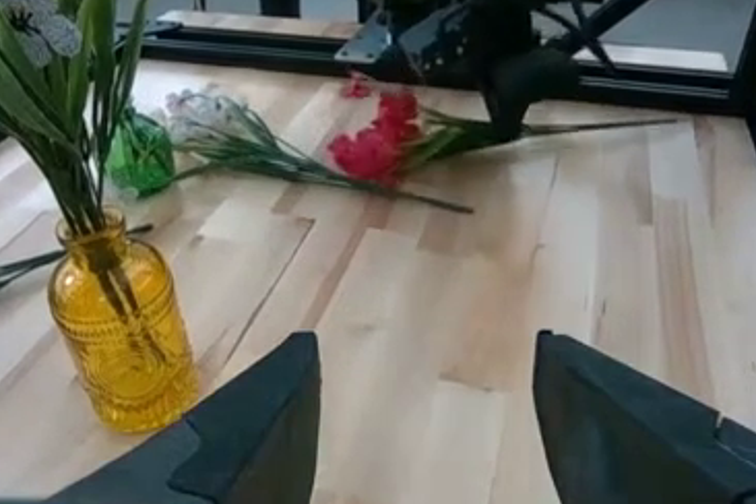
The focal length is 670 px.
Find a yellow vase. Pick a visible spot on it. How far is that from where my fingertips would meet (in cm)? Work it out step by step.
Where the fingertips would meet: pixel (431, 362), depth ≈ 11.0 cm
Yellow vase: pixel (112, 286), depth ≈ 33.5 cm
Ahead = object depth − fingertip depth = 33.5 − 11.0 = 22.5 cm
Right of the fingertips ≈ -13.9 cm
Down from the fingertips ≈ 0.1 cm
Total distance = √(ahead² + right² + down²) = √(22.5² + (-13.9)² + 0.1²) = 26.4 cm
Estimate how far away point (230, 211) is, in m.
0.56
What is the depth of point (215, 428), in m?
0.07
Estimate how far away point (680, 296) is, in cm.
46.3
